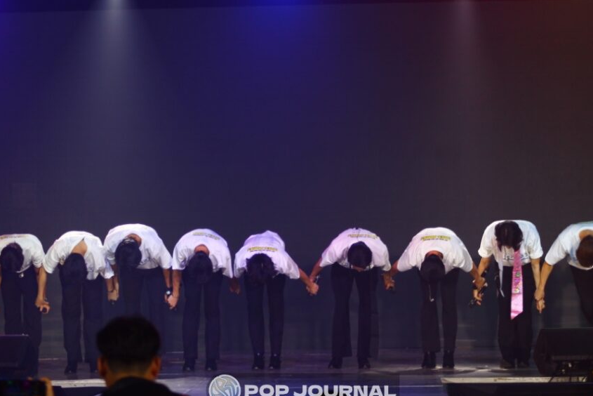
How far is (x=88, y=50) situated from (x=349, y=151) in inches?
112

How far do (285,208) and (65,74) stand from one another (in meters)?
2.61

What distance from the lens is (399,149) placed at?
19628 millimetres

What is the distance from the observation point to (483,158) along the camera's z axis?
1952 cm

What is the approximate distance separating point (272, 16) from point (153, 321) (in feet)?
11.2

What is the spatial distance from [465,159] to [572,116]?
1.15m

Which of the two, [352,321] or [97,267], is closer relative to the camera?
[97,267]

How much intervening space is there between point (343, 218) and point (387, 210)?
0.46 m

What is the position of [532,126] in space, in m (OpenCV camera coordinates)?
(2.36, -0.72, 19.46)

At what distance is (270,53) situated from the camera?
776 inches

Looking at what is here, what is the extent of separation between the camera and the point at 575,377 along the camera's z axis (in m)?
13.5

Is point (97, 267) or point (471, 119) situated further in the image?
point (471, 119)

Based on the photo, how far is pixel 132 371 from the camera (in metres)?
4.39

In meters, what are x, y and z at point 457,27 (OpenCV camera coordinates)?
(1.60, -1.70, 19.41)

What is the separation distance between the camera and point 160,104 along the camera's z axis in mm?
19770

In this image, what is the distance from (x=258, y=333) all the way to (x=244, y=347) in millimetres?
3650

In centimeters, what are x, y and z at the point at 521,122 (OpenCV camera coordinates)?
(226, -76, 1948)

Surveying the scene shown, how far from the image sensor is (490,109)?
64.0 feet

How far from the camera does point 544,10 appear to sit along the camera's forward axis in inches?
762

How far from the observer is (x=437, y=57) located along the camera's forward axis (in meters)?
19.5

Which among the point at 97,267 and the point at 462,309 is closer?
the point at 97,267
